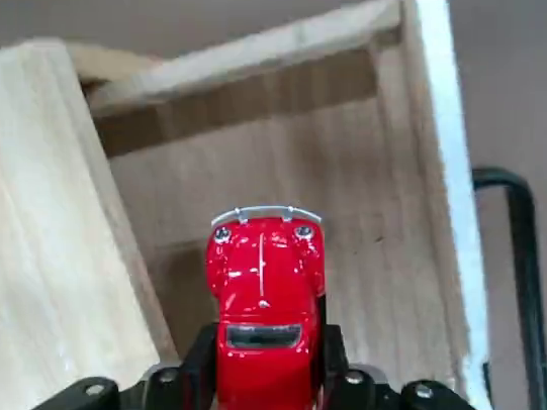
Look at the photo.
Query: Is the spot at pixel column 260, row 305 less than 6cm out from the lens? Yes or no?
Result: No.
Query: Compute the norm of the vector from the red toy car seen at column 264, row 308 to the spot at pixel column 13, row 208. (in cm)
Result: 9.5cm.
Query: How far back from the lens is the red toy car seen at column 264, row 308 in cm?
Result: 12.8cm.
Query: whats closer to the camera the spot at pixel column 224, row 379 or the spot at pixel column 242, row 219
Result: The spot at pixel column 224, row 379.
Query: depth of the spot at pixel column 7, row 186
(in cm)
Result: 13.9cm.
